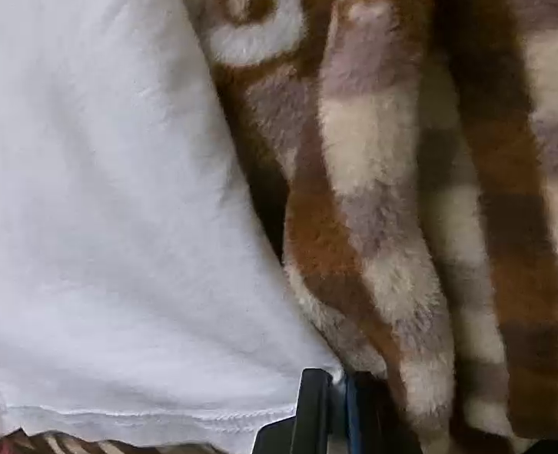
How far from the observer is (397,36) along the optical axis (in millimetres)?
83

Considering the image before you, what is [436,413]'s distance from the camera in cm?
10.6

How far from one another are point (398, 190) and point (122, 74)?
0.08 m

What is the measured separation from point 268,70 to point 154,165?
0.132 feet

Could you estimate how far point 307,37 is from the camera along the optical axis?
105 mm

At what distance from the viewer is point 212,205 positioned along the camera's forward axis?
12.4 cm

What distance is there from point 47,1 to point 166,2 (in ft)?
0.14

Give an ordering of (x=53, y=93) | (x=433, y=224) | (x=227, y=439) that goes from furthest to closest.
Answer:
(x=227, y=439), (x=53, y=93), (x=433, y=224)

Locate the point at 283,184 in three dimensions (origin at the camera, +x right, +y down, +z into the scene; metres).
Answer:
(0.001, -0.011, 0.120)

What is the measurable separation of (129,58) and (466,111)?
8.4 centimetres

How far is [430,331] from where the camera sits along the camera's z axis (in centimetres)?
10.4

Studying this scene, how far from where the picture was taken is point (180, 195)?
126 millimetres

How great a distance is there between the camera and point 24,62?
131mm

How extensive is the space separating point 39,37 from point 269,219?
0.09 metres

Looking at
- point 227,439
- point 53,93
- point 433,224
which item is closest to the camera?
point 433,224

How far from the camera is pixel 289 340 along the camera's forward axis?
0.13m

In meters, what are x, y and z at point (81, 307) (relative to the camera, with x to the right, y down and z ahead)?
(-0.076, 0.029, 0.166)

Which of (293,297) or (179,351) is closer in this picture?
(293,297)

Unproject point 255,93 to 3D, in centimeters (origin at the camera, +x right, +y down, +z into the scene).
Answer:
(-0.6, -3.3, 11.5)

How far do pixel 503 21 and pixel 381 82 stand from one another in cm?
3.0

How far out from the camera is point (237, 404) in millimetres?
145

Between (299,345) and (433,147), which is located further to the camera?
(299,345)

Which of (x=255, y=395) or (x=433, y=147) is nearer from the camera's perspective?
(x=433, y=147)
